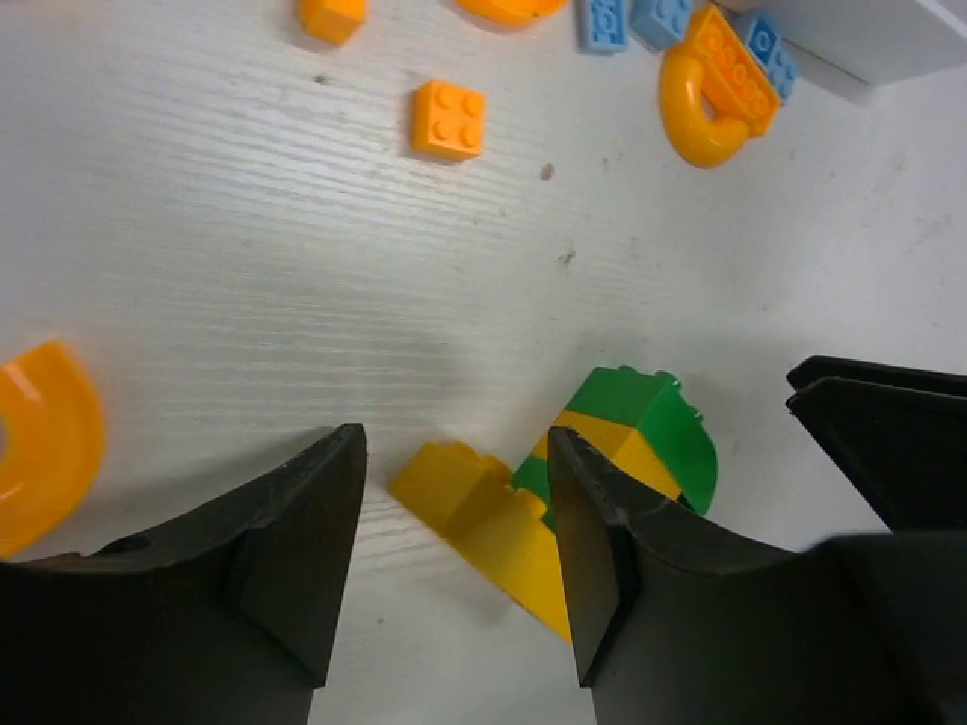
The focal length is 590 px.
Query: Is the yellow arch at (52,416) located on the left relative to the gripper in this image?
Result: yes
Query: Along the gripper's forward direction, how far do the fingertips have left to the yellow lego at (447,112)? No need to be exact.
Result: about 6 centimeters
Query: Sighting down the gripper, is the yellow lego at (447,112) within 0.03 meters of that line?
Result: no
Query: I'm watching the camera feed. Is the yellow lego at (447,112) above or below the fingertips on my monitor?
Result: above
